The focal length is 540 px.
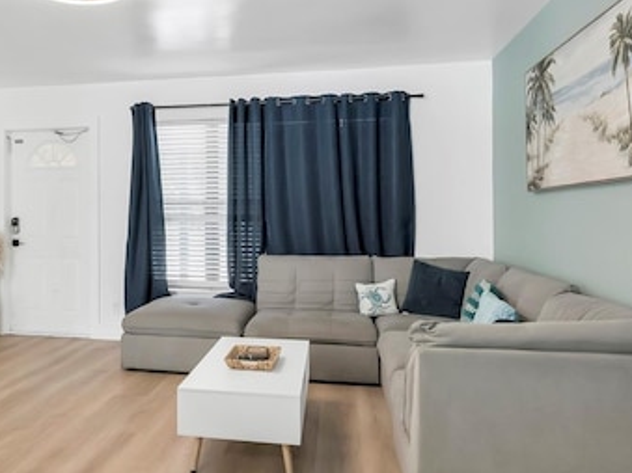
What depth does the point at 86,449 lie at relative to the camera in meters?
2.64

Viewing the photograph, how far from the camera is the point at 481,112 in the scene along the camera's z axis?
15.6 feet

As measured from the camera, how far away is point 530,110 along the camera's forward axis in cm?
376

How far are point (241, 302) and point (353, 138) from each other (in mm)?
1684

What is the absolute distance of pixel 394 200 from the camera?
15.4 feet

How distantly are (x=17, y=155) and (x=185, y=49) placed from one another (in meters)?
2.35

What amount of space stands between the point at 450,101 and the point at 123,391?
3.48m

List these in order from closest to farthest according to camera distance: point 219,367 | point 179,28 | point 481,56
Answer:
1. point 219,367
2. point 179,28
3. point 481,56

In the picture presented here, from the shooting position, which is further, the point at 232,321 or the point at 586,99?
the point at 232,321

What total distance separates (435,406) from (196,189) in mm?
3392

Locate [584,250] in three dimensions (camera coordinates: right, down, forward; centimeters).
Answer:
(135, 6, 313)

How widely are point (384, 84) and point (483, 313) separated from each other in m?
2.28

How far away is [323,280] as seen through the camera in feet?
14.7

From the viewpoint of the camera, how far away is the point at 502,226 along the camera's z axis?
15.0 feet

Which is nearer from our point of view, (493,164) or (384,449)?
(384,449)

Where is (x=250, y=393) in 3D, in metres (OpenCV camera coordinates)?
(-0.30, 0.69, 2.39)

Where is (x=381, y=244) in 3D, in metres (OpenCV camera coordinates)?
(0.51, 0.06, 4.74)

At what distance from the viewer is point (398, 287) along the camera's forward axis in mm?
4440

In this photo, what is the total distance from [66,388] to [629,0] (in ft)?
12.5

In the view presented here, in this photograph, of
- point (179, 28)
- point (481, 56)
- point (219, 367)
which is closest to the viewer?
point (219, 367)

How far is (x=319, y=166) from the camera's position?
4.71 m

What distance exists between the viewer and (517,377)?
204cm

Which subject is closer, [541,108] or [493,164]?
[541,108]
